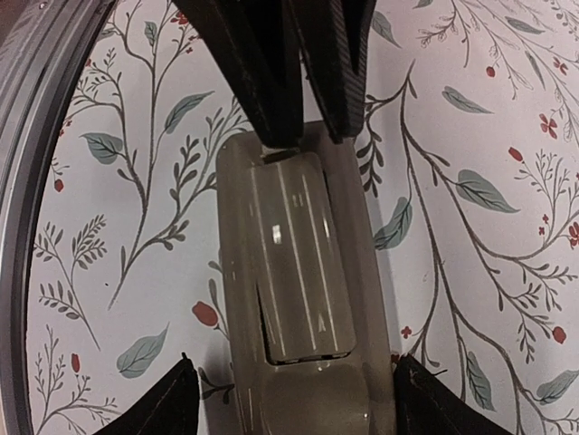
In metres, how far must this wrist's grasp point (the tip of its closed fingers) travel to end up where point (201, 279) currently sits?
0.048

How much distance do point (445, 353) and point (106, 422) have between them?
0.140 meters

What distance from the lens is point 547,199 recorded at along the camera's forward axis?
0.349ft

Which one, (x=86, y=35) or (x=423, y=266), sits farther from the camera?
(x=86, y=35)

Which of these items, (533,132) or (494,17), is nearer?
(533,132)

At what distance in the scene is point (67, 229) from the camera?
120mm

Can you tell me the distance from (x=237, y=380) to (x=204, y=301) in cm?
3.5

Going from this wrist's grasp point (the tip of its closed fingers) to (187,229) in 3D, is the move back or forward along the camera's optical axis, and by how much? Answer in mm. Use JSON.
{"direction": "forward", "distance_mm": 22}

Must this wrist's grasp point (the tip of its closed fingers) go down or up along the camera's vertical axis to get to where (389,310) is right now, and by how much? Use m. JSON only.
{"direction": "up", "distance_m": 0.019}

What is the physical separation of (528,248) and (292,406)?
0.110 m

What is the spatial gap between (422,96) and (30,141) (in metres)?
0.223

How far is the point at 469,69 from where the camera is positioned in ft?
0.420

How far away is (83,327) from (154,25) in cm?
17.3

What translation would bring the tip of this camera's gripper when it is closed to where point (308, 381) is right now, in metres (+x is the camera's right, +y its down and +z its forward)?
(0.003, -0.008, -0.019)

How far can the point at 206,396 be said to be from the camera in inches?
3.82

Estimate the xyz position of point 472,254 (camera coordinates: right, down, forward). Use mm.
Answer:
(70, 15, 104)

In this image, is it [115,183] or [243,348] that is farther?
[115,183]

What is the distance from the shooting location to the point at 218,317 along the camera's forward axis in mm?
105

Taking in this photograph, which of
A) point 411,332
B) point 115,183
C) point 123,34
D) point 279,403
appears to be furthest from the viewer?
point 123,34

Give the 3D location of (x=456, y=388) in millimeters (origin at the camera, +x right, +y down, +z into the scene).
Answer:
(61, 64, 91)

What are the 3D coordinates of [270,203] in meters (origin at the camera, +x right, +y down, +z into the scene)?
(-0.006, -0.003, 0.084)

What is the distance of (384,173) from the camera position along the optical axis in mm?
115

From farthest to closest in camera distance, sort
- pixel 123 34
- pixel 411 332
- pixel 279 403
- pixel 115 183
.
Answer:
pixel 123 34 > pixel 115 183 > pixel 411 332 > pixel 279 403

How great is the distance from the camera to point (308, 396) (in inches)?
2.90

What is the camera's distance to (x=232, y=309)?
84 mm

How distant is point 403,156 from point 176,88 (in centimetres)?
11.0

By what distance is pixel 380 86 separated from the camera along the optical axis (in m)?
0.127
